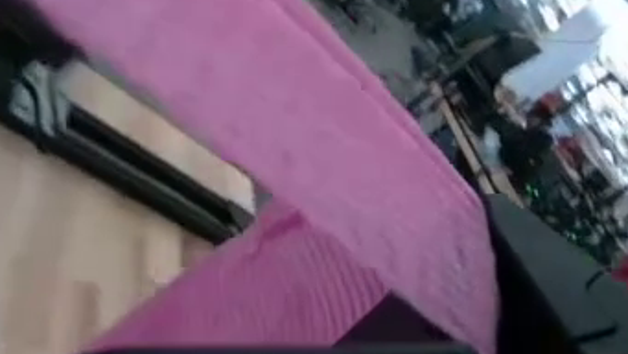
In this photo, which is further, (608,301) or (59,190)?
(59,190)

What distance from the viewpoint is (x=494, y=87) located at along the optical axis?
407.1cm

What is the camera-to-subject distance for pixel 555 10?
14.910 ft

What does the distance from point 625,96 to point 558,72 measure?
0.603 m

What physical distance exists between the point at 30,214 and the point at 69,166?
9.0 cm

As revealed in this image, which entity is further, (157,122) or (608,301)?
(157,122)

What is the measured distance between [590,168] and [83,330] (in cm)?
447.3

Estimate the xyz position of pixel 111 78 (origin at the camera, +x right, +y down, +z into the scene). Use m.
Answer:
(-0.252, -0.127, 0.803)

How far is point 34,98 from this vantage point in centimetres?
65.8

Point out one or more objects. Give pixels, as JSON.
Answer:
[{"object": "bandage", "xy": [236, 35]}]

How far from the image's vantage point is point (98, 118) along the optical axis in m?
0.740

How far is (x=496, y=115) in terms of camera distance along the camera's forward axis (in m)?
3.805

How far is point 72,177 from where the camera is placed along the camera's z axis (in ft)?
2.227

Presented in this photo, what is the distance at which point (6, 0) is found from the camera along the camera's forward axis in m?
0.592

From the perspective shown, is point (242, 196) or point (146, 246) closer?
point (146, 246)

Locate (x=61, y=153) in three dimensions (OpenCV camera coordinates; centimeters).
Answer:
(-25.9, -2.7, 67.8)

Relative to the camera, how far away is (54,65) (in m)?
0.643

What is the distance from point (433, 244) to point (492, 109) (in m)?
4.038
